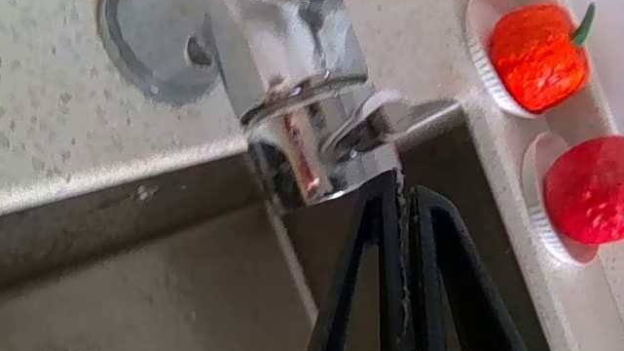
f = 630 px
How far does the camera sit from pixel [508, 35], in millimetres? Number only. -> 472
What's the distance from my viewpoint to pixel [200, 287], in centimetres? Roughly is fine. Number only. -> 50
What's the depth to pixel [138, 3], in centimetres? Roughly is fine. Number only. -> 24
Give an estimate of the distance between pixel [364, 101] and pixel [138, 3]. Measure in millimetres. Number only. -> 93
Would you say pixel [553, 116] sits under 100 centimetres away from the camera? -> yes
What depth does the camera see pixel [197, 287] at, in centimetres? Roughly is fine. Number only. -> 50
